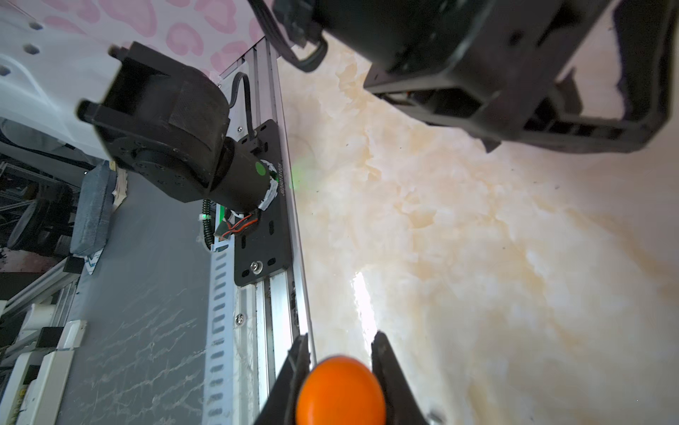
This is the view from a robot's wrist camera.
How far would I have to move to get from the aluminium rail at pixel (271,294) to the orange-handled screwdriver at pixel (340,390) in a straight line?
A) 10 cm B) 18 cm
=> B
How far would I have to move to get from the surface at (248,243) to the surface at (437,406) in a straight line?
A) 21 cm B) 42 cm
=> A
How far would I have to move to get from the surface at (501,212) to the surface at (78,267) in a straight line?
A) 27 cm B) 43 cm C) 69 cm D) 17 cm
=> C
